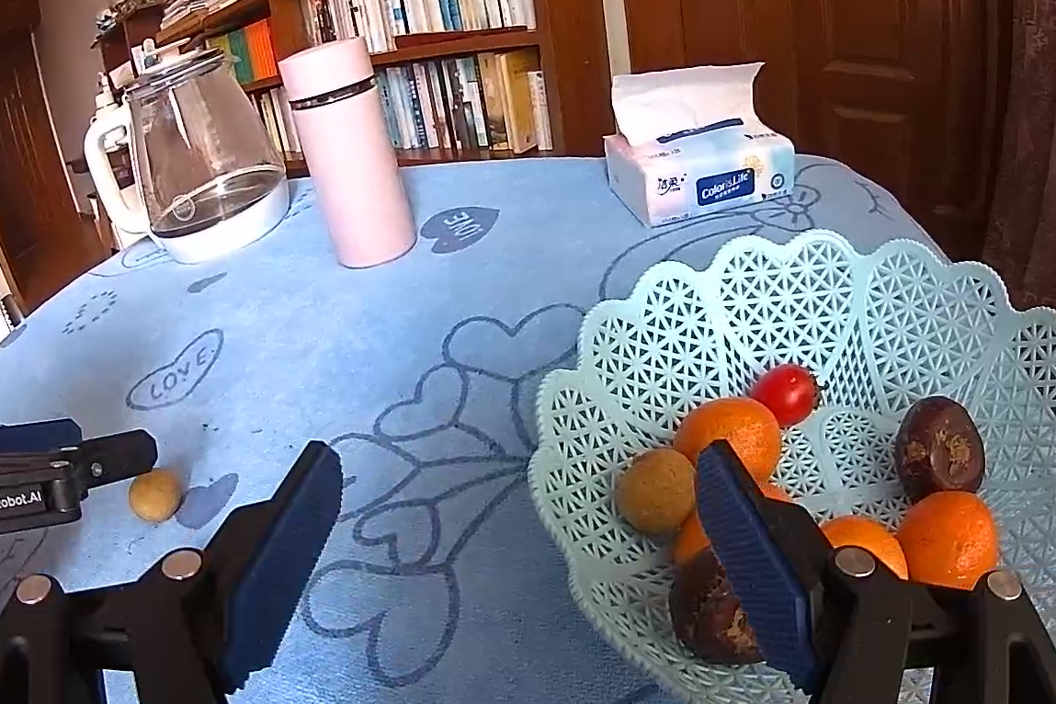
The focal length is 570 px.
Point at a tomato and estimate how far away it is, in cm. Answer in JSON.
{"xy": [787, 390], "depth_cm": 20.1}
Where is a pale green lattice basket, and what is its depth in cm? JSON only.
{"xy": [841, 298], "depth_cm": 22.7}
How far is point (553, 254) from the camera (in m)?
0.372
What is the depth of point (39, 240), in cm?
350.1
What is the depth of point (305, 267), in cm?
42.1
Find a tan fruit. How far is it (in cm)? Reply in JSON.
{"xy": [657, 490], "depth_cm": 16.4}
